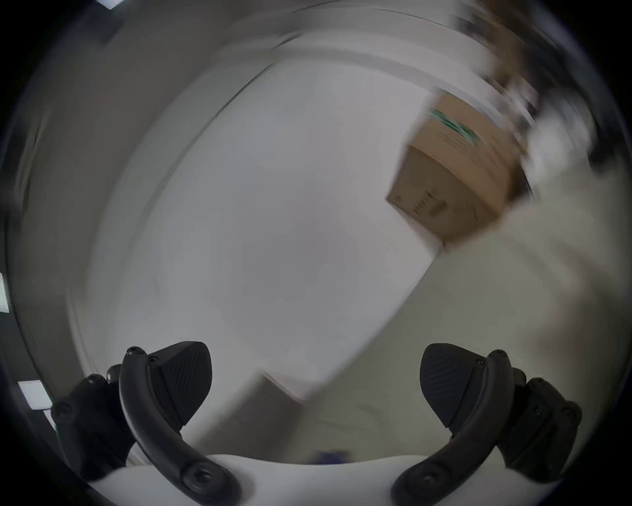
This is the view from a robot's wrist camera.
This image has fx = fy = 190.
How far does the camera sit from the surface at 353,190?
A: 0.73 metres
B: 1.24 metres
B: 1.24 metres
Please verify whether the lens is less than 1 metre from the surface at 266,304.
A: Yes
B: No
B: No
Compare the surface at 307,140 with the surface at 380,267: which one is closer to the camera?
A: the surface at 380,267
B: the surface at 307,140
A: the surface at 380,267
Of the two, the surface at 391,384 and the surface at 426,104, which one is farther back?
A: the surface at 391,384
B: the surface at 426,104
B: the surface at 426,104
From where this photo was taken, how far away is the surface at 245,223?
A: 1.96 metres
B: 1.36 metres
B: 1.36 metres
